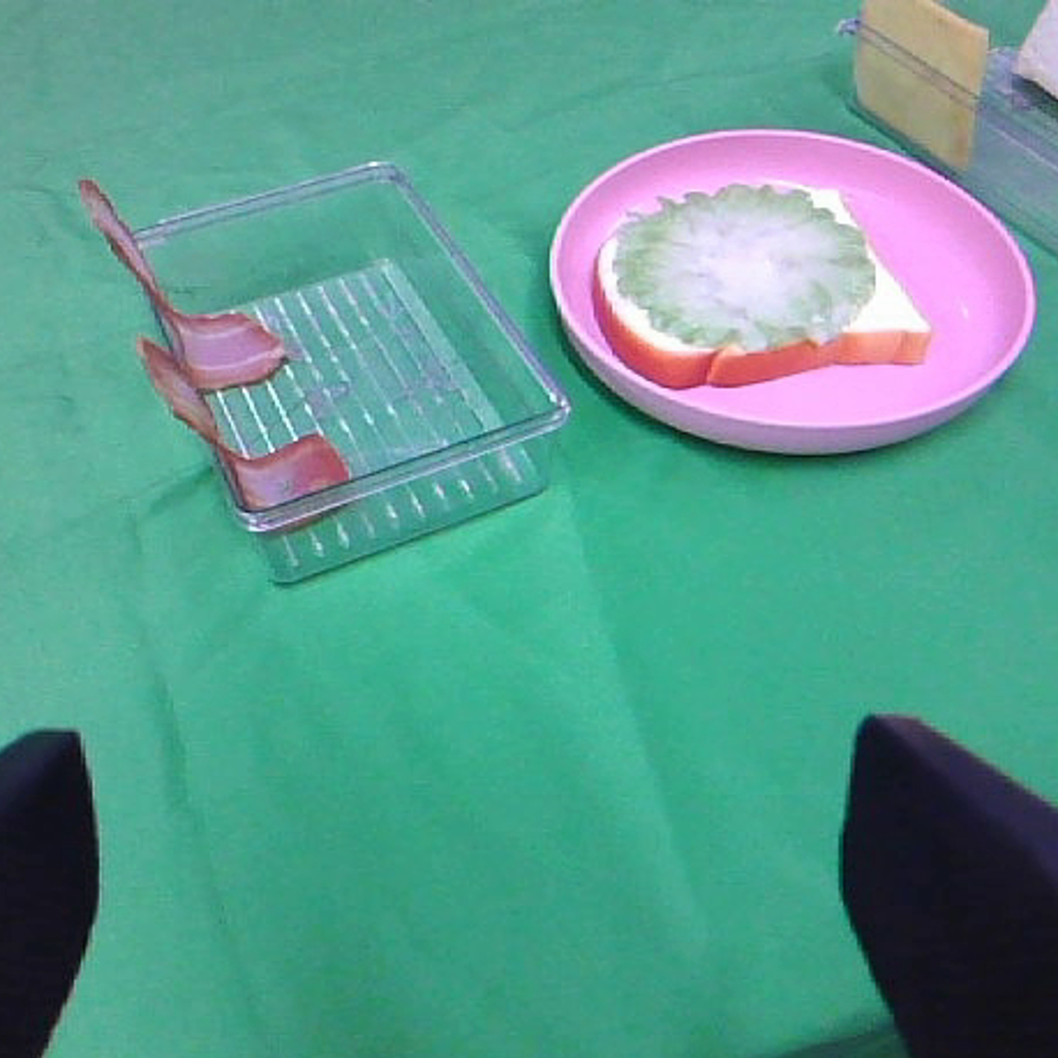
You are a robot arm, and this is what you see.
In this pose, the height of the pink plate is 0.03m.
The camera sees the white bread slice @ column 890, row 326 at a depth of 0.50m.
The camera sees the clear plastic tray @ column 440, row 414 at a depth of 0.50m.
